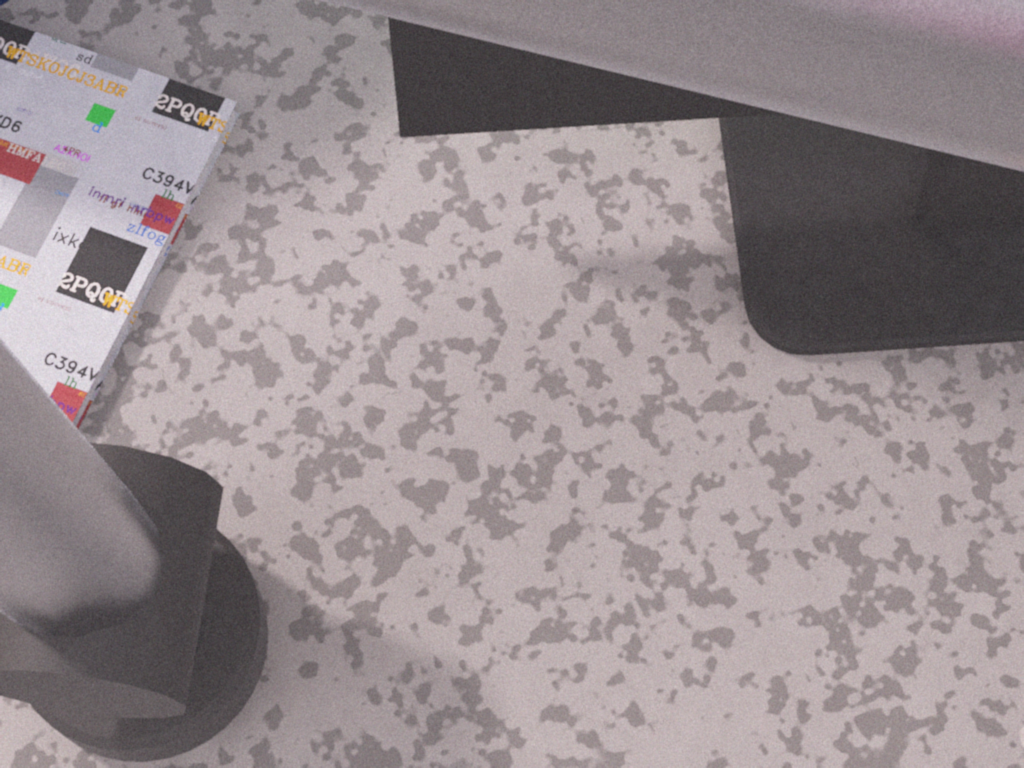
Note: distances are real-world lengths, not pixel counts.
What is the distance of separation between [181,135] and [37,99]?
71 mm

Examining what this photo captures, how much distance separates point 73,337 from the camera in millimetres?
759

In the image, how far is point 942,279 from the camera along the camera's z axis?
0.78 meters

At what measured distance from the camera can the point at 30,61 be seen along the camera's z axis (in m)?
0.81

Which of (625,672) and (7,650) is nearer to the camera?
(7,650)

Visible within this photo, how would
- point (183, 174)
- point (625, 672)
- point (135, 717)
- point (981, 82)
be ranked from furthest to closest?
point (183, 174), point (625, 672), point (135, 717), point (981, 82)

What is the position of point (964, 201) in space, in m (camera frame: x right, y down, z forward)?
(0.200, -0.081, 0.761)

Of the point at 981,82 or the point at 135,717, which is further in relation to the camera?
the point at 135,717

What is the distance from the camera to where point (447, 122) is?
2.346ft

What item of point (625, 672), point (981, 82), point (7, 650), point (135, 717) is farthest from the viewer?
point (625, 672)

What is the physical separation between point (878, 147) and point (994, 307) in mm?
93

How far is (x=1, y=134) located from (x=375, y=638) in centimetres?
29.5

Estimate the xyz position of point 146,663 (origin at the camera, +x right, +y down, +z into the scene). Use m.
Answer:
(-0.127, 0.097, 0.597)

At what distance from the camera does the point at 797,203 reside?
789 millimetres

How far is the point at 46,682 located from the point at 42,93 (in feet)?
1.05

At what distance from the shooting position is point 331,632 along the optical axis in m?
0.72

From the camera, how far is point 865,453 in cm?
75.5

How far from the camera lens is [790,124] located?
80.5cm

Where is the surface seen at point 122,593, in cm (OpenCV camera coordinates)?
(-13.1, 7.1, 58.0)

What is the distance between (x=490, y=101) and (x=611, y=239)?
116 millimetres

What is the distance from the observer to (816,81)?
205 millimetres

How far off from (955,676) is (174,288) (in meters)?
0.38

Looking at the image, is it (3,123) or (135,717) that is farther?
(3,123)
